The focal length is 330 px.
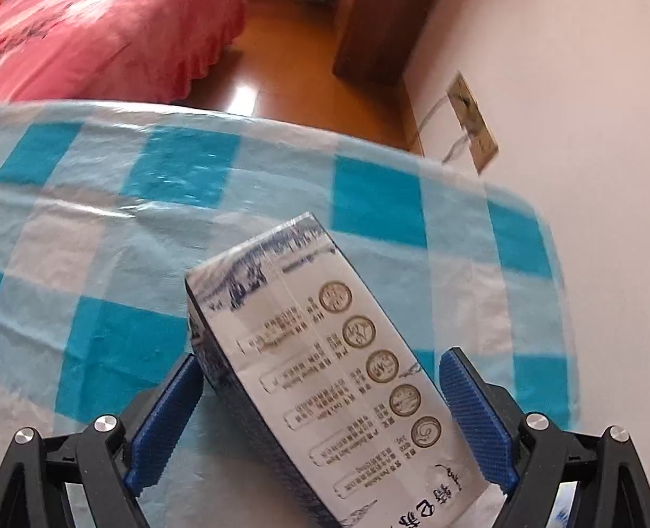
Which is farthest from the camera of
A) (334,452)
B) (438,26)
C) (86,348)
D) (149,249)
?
(438,26)

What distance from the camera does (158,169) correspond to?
0.156m

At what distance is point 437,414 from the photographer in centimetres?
9.7

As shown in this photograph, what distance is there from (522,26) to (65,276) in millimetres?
885

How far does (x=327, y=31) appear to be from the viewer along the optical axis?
1485 millimetres

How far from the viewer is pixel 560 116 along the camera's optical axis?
1.418 feet

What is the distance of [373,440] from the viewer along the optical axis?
0.090 metres

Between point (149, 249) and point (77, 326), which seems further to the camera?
point (149, 249)

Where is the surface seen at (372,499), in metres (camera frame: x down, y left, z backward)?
(0.073, -0.015, -0.082)

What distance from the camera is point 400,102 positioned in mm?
1239

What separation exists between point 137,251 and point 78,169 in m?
0.075

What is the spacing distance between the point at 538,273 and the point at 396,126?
3.690 ft

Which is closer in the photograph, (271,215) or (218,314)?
(218,314)

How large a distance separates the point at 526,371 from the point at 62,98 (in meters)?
0.655

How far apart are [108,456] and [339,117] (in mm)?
1213

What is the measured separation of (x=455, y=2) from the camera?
0.770m

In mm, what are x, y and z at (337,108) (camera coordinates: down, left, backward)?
(-592, -50, -1139)

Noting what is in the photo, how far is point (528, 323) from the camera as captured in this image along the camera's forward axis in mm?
173

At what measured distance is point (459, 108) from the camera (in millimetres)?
797

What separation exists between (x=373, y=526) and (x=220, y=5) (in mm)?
1339

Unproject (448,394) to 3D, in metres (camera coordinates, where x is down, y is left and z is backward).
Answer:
(0.047, -0.045, -0.105)

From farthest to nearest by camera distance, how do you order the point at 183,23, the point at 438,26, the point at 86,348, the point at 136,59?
1. the point at 438,26
2. the point at 183,23
3. the point at 136,59
4. the point at 86,348

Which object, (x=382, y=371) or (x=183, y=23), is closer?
(x=382, y=371)
